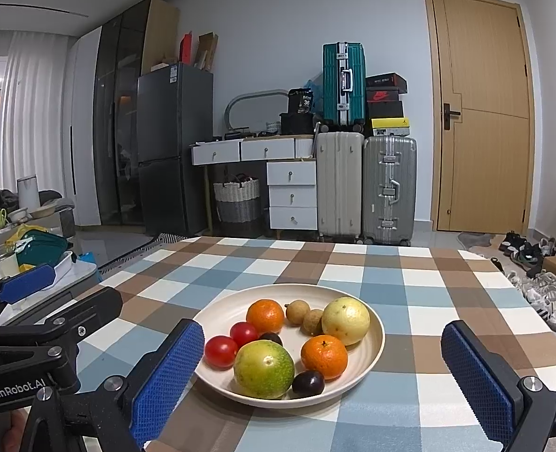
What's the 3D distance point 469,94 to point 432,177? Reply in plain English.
Somewhere around 1.02 m.
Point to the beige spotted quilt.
I can't tell, because I don't see any beige spotted quilt.
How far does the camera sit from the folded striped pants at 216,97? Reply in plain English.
I don't see the folded striped pants anywhere in the frame.
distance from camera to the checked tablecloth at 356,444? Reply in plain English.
The camera is 0.17 m from the checked tablecloth at 356,444.
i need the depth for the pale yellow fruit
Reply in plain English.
0.28 m, roughly.
